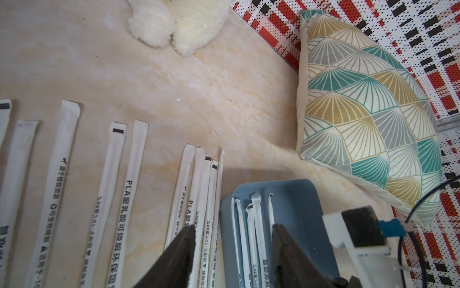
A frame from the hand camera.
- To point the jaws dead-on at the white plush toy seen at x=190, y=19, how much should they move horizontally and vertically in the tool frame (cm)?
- left by 6.3 cm / up by 13.3 cm
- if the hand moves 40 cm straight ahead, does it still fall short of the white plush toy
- no
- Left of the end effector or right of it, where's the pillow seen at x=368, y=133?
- right
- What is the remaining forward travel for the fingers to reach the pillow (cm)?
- 17.8 cm
